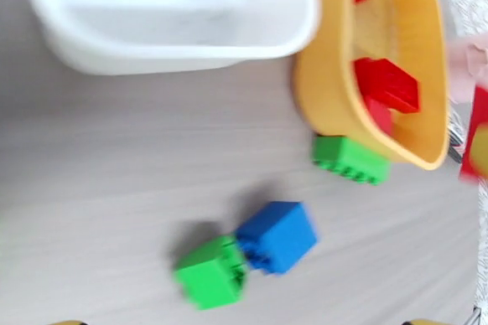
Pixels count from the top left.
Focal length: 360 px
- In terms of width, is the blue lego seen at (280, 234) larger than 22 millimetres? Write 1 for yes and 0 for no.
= 1
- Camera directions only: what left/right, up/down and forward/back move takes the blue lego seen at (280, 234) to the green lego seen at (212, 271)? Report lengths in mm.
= 40 to the left; 18 down; 22 back
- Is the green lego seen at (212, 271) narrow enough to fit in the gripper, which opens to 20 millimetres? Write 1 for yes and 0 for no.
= 0
